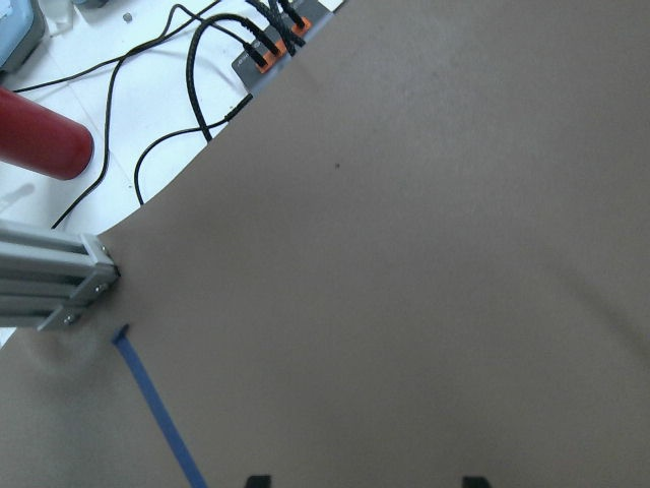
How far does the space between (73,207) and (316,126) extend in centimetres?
33.0

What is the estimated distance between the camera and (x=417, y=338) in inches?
9.95

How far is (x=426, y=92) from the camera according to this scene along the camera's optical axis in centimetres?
27.3

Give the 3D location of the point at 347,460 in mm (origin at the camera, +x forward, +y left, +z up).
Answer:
(255, -12, -118)

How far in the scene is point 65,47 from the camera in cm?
54.1

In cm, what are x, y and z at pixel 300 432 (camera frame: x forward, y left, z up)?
(26.7, 1.5, -10.8)

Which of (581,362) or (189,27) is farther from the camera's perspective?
(189,27)

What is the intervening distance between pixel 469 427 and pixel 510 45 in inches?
8.13

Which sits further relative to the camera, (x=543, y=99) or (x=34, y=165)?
(x=34, y=165)

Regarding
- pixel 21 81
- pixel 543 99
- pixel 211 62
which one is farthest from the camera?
pixel 21 81

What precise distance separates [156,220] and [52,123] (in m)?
0.228

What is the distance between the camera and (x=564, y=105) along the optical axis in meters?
0.246

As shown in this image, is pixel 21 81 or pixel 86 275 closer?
pixel 86 275

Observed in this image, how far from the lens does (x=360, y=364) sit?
261 millimetres

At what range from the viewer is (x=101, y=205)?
48.2 cm

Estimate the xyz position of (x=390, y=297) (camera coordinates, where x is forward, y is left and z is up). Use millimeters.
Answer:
(261, -36, -31)

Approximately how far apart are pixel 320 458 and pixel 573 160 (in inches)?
8.20

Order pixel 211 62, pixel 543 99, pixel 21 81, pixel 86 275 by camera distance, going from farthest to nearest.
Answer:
pixel 21 81, pixel 211 62, pixel 86 275, pixel 543 99

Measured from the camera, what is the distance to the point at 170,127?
18.38 inches

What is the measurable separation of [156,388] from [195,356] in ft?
0.117

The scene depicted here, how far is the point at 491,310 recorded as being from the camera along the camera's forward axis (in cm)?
24.2

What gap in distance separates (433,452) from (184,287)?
181mm

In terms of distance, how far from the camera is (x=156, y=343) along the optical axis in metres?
0.309
